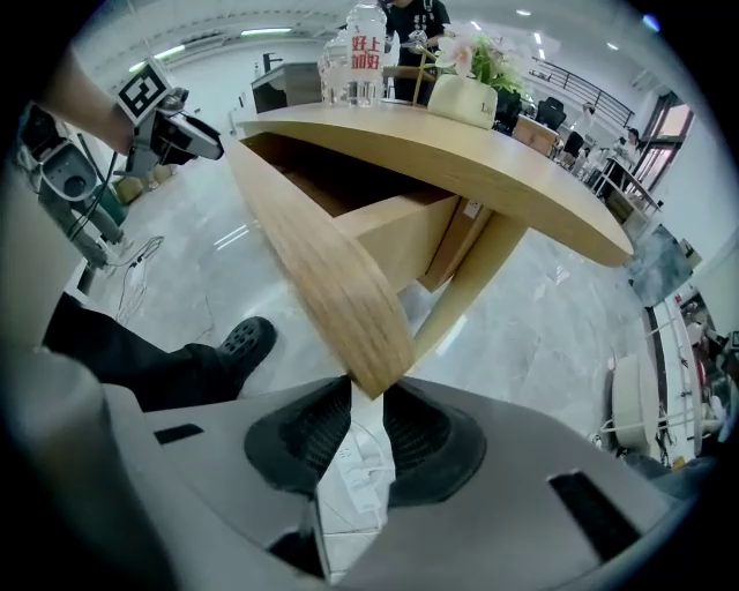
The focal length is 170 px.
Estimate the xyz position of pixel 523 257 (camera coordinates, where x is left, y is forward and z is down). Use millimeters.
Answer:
(-759, 681, -168)

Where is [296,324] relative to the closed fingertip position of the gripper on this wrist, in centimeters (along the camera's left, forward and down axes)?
(20.3, 37.6, 4.2)

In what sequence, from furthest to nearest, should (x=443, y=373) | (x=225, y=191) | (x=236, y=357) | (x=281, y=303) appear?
(x=225, y=191) > (x=281, y=303) > (x=443, y=373) > (x=236, y=357)

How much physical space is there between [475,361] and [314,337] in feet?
1.533

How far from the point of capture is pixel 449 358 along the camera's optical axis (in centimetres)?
44.9

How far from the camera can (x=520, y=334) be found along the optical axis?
1.588 ft

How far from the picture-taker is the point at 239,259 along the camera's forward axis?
607 mm

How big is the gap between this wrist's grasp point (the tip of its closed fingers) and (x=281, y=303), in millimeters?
490

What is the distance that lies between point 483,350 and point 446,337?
0.419ft

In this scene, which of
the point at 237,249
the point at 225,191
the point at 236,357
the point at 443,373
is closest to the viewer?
the point at 236,357

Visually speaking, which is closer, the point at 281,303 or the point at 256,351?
the point at 256,351

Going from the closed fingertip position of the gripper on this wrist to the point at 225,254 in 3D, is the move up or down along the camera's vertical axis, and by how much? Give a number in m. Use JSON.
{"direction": "up", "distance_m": 0.216}

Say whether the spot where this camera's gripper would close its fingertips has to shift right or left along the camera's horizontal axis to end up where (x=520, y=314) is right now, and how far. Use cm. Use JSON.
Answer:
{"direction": "right", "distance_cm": 56.6}

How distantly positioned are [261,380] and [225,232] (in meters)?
0.743

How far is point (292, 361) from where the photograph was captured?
428mm

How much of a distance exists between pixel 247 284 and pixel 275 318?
0.188 metres

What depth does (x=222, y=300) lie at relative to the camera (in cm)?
50.6

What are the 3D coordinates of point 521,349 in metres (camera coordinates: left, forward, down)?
(-0.509, 0.457, 0.190)

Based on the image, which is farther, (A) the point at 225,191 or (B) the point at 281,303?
(A) the point at 225,191

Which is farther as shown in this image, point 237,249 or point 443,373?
point 237,249

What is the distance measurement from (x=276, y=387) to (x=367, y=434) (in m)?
0.258

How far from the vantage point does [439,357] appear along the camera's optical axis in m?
0.451

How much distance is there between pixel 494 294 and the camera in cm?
56.4

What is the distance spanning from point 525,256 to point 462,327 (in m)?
0.603

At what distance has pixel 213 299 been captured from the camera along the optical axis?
505 millimetres

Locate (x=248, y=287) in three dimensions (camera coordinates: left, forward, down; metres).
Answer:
(0.416, 0.539, -0.015)

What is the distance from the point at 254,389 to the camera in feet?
1.252
